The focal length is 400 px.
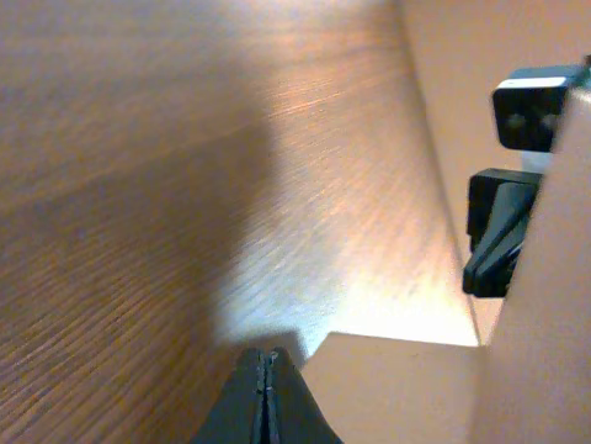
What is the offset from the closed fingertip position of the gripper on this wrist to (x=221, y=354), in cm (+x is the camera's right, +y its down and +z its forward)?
(-3.2, 3.5, 11.2)

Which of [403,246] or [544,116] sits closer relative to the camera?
[544,116]

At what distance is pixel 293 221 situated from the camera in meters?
0.29

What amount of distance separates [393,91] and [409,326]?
1.123 ft

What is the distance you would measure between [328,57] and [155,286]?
31.6cm

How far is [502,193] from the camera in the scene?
0.24m

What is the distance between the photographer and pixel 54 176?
5.73 inches

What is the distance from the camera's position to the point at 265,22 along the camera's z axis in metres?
0.31

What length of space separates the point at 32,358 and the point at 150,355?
0.05 m

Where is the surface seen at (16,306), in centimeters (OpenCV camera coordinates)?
(-9.3, 2.8, 12.7)

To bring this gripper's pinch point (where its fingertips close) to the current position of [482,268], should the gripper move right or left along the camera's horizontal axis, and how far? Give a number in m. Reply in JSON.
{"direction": "right", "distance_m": 0.101}

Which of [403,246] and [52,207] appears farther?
[403,246]

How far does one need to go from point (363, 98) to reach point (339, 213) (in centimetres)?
18.9

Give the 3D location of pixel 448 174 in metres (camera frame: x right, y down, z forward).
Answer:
(0.309, -0.096, 0.830)

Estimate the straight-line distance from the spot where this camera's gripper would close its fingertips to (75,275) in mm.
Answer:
93

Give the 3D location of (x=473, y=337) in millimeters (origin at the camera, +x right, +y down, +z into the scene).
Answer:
(371, 241, 859)

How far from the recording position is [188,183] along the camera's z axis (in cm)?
20.7

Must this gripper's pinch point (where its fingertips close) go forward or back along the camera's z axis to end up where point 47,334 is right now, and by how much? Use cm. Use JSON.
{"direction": "forward", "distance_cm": 3.9}

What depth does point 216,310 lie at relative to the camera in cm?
20.8

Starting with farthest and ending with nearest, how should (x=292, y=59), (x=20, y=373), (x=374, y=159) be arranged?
1. (x=374, y=159)
2. (x=292, y=59)
3. (x=20, y=373)

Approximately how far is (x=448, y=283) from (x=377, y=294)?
36.7cm

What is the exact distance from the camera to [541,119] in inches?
9.00

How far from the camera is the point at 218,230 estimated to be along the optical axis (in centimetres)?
22.1

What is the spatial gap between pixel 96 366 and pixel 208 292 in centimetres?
6.9

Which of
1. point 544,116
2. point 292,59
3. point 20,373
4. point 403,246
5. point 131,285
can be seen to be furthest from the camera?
point 403,246

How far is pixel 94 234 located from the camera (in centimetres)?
15.6
